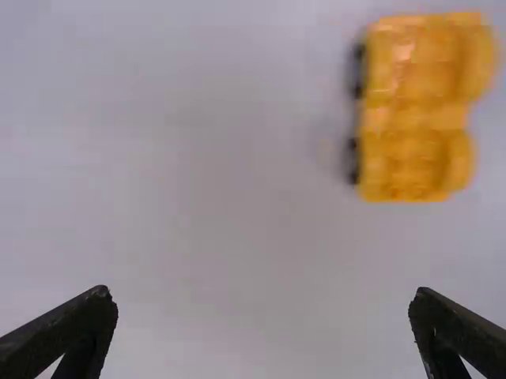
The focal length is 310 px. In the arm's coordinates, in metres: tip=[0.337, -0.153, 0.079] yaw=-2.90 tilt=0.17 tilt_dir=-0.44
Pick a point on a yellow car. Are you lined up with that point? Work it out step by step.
Yellow car: pixel (415, 111)
Going straight down, the gripper lands at: (283, 189)
Gap right in the image ≈ 0.064 m
Gap up in the image ≈ 0.051 m
Image right, in the arm's axes = (cos(yaw), sin(yaw)) = (cos(-2.90), sin(-2.90)) = (-0.971, -0.239)
Image up, in the arm's axes = (-sin(yaw), cos(yaw)) = (0.239, -0.971)
Move = gap right * image right + gap up * image up = 0.064 * (-0.971, -0.239) + 0.051 * (0.239, -0.971) = (-0.050, -0.065) m
Goal = tip + move = (0.337, -0.153) + (-0.050, -0.065) = (0.287, -0.218) m
Distance to move = sqrt((-0.050)^2 + (-0.065)^2) = 0.082 m
Lined up (within 0.02 m)? 0.082 >= 0.02, so no
